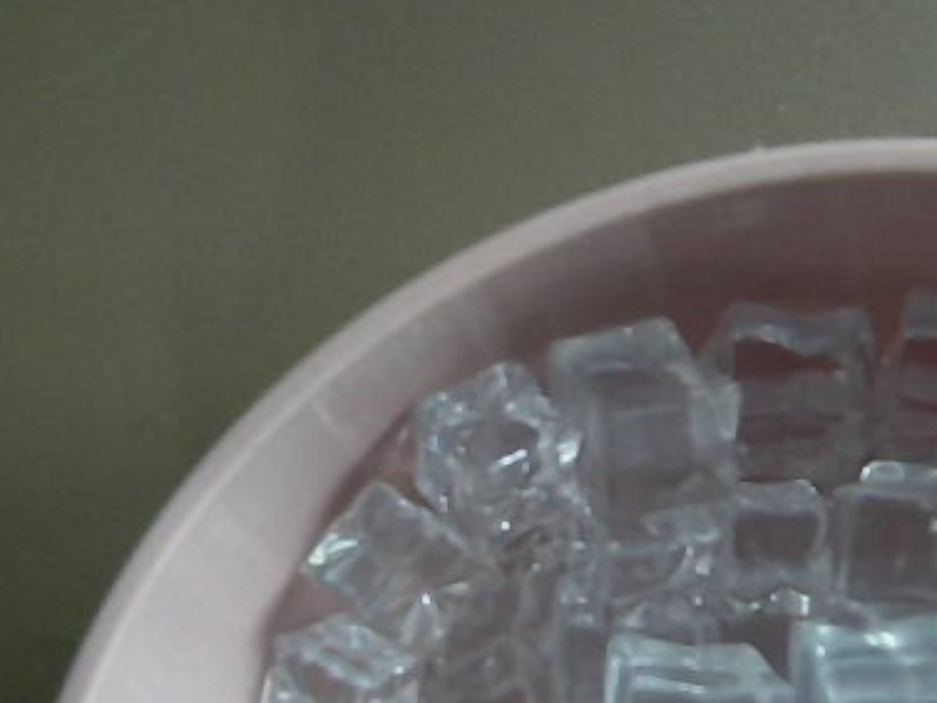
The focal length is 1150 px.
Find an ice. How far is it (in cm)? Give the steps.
Pixel: (801, 371)
Endpoints: (782, 478), (791, 312)
Apparent size = sqrt((791 - 782)**2 + (478 - 312)**2) = 166 px
Physical size ~ 2.5 cm
Distance = focal length * physical size / apparent size = 1150 * 2.5 / 166 = 17.3 cm
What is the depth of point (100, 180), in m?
0.22
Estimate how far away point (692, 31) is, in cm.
21.5
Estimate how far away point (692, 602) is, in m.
0.17
